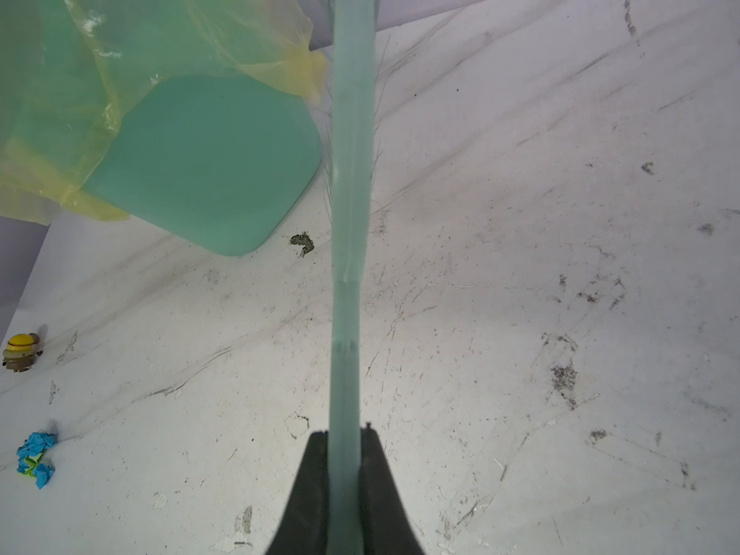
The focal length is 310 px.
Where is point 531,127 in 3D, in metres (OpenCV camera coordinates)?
(0.147, -0.130, 0.300)

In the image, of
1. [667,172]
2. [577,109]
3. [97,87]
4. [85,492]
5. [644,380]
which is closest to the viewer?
[97,87]

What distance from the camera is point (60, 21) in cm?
13.1

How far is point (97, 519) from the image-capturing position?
308 mm

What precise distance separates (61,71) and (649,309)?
1.252 feet

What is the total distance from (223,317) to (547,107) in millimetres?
379

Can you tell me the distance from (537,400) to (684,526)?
0.09 meters

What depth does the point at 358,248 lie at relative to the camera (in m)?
0.09

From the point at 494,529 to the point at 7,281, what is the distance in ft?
2.47

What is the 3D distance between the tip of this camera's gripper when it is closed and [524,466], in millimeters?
193

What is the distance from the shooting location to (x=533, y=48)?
323 mm

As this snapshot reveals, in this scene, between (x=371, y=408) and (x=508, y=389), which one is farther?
(x=371, y=408)

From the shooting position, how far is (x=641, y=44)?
0.29 m

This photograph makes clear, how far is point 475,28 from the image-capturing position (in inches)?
13.80

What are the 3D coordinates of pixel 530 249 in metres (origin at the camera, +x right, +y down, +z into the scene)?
(0.130, -0.022, 0.270)

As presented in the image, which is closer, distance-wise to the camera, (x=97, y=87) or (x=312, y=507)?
(x=312, y=507)

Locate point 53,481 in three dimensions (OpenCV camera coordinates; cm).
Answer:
(-37.3, 22.5, 33.9)

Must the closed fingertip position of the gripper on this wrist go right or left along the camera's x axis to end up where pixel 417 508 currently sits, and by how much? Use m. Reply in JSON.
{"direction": "right", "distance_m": 0.044}

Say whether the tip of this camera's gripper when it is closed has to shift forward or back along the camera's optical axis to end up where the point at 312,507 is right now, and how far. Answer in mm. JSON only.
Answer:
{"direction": "back", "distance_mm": 29}

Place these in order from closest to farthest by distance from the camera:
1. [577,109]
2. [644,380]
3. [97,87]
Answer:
[97,87], [644,380], [577,109]

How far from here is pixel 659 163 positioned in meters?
0.26

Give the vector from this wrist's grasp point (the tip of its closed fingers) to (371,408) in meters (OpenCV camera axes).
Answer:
(0.010, 0.055, 0.172)

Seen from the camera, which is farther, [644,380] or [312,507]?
[644,380]

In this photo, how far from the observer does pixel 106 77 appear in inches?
6.09

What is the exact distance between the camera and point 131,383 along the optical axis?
0.35m

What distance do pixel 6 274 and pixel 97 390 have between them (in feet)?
1.07

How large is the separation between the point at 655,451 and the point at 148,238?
55.0 centimetres
